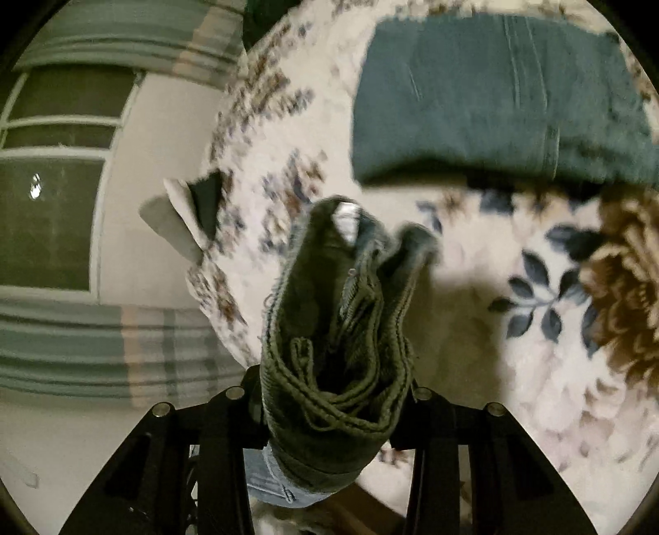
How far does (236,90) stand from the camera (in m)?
0.775

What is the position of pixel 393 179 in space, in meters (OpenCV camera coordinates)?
(0.070, -0.103, 0.242)

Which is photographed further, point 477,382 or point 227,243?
point 227,243

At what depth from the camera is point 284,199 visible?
41.2cm

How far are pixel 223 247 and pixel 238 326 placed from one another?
218mm

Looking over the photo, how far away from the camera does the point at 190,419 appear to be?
0.065 metres

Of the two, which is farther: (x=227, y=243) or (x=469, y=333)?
(x=227, y=243)

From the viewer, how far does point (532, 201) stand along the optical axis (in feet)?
0.456

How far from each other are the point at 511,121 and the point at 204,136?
5.319 feet

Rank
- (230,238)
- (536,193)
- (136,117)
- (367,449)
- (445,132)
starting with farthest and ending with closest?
1. (136,117)
2. (230,238)
3. (445,132)
4. (536,193)
5. (367,449)

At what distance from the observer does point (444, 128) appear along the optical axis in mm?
163

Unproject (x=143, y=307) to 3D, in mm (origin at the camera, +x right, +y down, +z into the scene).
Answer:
(-1018, 159, 1140)

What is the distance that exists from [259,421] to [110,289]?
1540 mm

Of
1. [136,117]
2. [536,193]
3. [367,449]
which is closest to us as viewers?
[367,449]

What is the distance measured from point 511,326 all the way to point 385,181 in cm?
18.8

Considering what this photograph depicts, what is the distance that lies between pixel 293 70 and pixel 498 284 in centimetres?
58.8

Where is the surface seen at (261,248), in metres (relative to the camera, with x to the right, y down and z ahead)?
(-0.124, -0.058, 0.476)

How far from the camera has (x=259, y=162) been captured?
0.498m

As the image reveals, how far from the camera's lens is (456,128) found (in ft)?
0.508

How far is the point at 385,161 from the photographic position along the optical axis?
0.708ft

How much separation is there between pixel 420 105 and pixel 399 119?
2.6 centimetres

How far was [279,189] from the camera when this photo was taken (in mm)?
425

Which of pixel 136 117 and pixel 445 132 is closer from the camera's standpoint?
pixel 445 132
